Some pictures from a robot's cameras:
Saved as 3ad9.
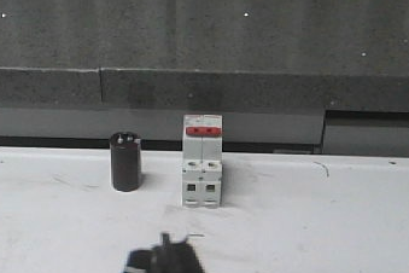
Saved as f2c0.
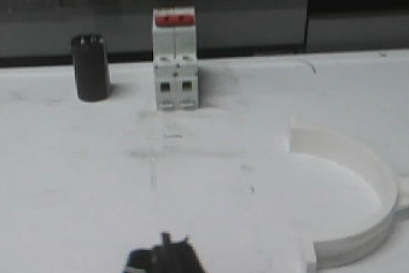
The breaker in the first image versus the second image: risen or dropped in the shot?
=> dropped
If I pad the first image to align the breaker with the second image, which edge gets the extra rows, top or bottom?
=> bottom
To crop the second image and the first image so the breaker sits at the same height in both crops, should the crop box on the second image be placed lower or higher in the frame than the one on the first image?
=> higher
